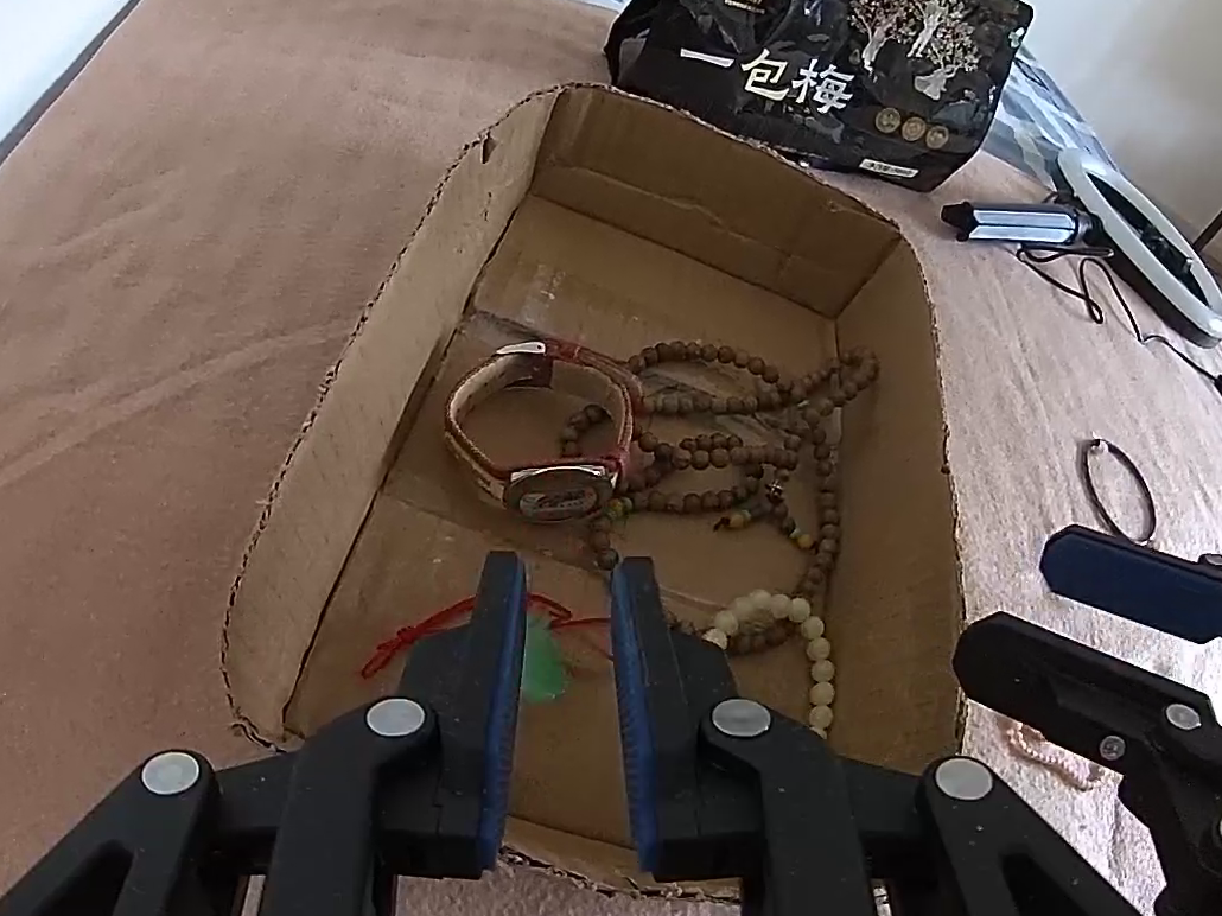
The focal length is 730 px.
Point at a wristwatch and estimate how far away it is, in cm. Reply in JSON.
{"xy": [545, 491], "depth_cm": 21.6}
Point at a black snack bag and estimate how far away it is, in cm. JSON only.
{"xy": [782, 20], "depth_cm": 33.9}
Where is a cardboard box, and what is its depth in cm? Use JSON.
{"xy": [604, 218], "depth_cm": 31.6}
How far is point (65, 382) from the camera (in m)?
0.206
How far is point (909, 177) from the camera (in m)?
0.423
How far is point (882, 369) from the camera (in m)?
0.266
